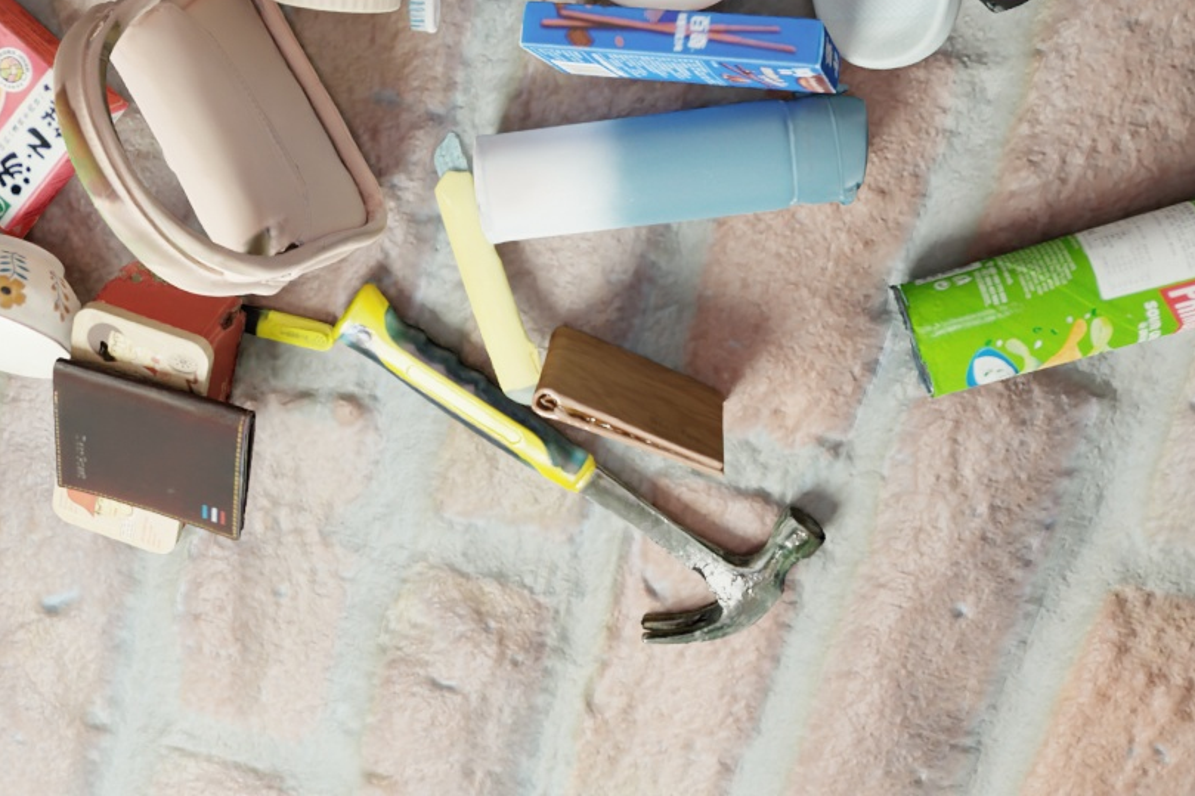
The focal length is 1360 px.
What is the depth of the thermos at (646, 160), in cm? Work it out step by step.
Edges: (474, 189), (868, 145)
True size parallel to the image plane ~ 22.5 cm
Size in pixels = sqrt((868 - 474)**2 + (189 - 145)**2) = 396 px
Depth = focal length * true size / size in pixels = 1360 * 22.5 / 396 = 77.3 cm
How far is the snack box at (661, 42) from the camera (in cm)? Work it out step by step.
Edges: (520, 34), (840, 58)
True size parallel to the image plane ~ 17.1 cm
Size in pixels = sqrt((840 - 520)**2 + (58 - 34)**2) = 321 px
Depth = focal length * true size / size in pixels = 1360 * 17.1 / 321 = 72.4 cm
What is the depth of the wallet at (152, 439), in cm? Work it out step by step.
Edges: (54, 418), (248, 474)
True size parallel to the image plane ~ 12.0 cm
Size in pixels = sqrt((248 - 54)**2 + (474 - 418)**2) = 202 px
Depth = focal length * true size / size in pixels = 1360 * 12.0 / 202 = 80.8 cm
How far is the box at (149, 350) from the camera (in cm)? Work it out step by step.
Edges: (167, 283), (105, 537)
True size parallel to the image plane ~ 16.4 cm
Size in pixels = sqrt((167 - 105)**2 + (537 - 283)**2) = 261 px
Depth = focal length * true size / size in pixels = 1360 * 16.4 / 261 = 85.5 cm
